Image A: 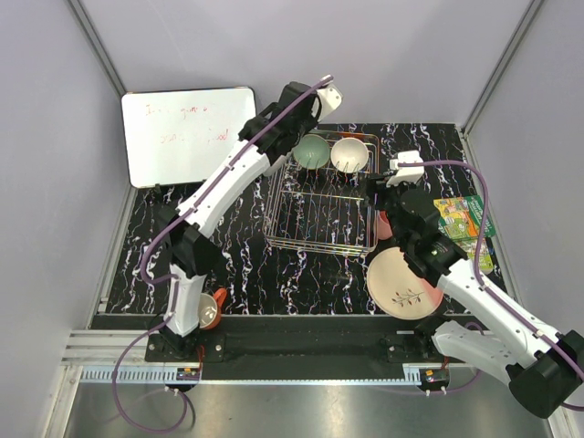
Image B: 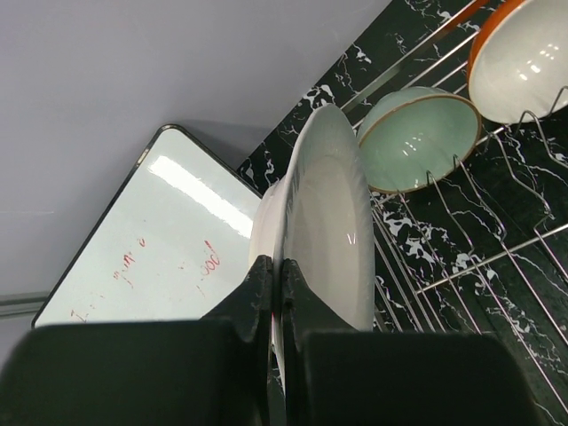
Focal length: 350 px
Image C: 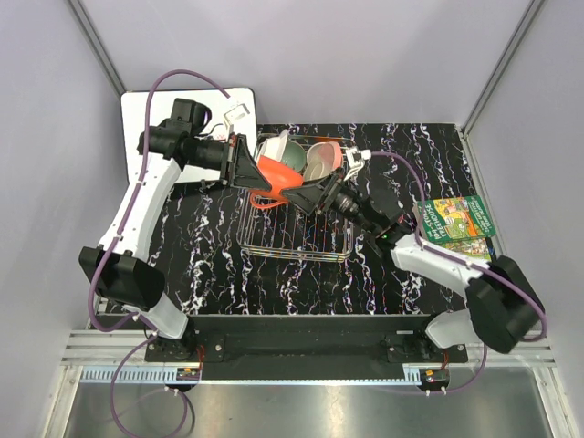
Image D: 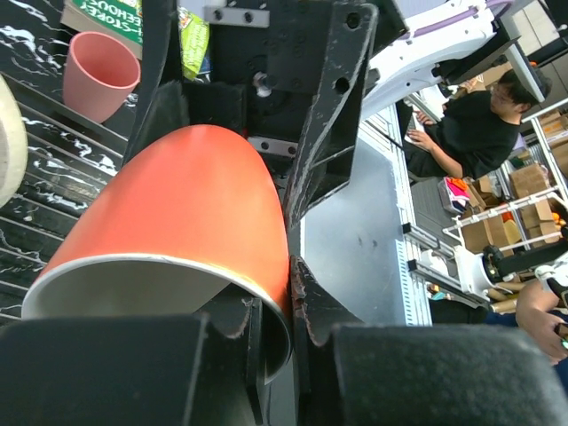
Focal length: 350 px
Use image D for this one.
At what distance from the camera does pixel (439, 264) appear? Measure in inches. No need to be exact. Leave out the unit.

40

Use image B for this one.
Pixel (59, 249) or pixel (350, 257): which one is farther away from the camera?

pixel (59, 249)

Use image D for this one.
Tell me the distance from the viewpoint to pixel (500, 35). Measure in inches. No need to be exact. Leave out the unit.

16

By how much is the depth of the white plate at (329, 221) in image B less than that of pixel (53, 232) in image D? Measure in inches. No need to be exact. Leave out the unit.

7

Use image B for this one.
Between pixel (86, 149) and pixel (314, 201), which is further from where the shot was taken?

pixel (86, 149)

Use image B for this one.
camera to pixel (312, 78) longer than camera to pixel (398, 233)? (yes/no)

Yes

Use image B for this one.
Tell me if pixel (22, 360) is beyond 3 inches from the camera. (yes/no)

No

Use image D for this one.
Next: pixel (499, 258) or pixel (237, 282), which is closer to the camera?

pixel (237, 282)

